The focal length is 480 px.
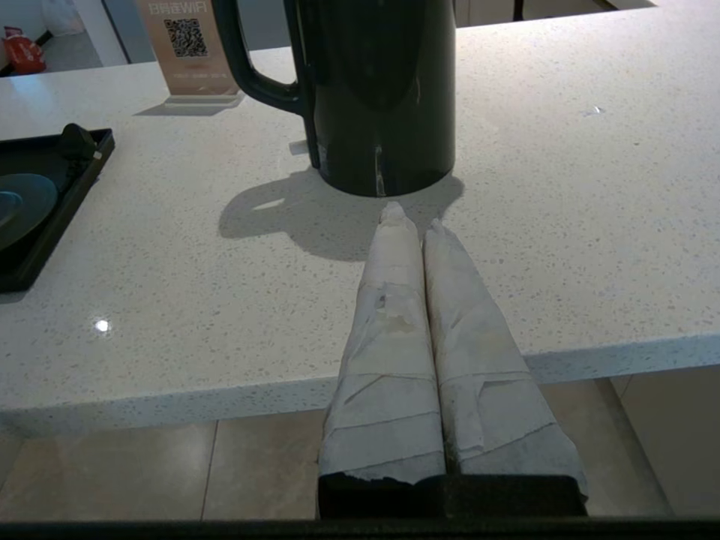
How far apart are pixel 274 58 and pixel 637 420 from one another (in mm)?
1031

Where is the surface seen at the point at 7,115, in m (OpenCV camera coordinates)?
(-0.466, -0.204, 0.652)

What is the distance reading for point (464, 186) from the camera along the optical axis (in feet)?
1.461

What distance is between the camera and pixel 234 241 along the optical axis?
1.374 ft

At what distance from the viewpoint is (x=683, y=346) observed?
31.3cm

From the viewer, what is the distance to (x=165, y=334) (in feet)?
1.155

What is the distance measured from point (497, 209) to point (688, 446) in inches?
30.59

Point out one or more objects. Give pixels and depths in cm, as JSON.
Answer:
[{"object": "kettle", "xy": [385, 82], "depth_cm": 37.4}]

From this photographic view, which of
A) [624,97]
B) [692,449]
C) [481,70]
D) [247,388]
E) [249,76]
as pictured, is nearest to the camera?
[247,388]

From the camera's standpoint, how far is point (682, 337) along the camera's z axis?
1.015 feet

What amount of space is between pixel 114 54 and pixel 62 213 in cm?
171.5

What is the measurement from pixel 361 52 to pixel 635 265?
262mm

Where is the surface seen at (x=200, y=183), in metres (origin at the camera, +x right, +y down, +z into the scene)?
(-0.159, -0.086, 0.490)

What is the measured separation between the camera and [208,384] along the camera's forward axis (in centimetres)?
31.8

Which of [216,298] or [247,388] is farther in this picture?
[216,298]

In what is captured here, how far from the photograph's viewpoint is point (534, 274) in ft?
1.182

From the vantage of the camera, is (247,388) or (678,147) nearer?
(247,388)

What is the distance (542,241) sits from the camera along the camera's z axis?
0.384m
